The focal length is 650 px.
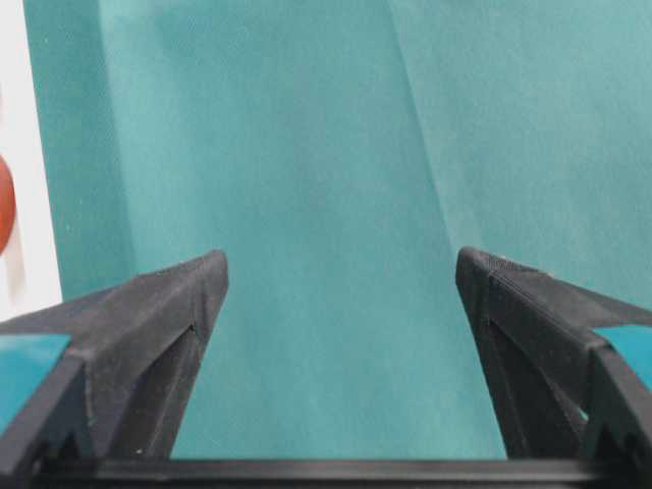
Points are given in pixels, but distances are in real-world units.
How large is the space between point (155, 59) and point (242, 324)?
115 millimetres

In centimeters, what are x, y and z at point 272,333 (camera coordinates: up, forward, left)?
(-3.5, 24.6, 1.6)

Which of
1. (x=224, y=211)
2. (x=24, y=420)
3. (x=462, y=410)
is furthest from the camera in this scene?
(x=224, y=211)

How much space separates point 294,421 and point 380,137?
0.11 metres

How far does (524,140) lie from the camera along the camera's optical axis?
0.810ft

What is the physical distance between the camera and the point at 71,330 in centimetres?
10.5

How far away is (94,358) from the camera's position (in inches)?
3.91

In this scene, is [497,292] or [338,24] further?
[338,24]

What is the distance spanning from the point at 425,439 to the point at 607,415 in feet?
0.51

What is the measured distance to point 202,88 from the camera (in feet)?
0.86

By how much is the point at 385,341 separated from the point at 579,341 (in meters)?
0.15

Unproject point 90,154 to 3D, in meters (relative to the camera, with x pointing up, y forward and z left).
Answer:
(0.035, 0.264, 0.092)

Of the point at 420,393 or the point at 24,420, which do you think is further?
the point at 420,393

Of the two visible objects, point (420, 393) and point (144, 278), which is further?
point (420, 393)

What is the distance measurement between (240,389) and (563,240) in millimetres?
133

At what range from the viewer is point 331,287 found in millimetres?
247

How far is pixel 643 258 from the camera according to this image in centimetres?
23.6

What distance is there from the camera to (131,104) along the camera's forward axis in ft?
0.87

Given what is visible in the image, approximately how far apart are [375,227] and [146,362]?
0.460 feet

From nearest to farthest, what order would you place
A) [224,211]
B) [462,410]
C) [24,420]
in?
[24,420] < [462,410] < [224,211]

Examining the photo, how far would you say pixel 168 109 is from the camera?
10.39 inches

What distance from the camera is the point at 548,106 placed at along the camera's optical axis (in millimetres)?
248

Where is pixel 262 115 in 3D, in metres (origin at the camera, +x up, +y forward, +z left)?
(0.050, 0.259, 0.021)
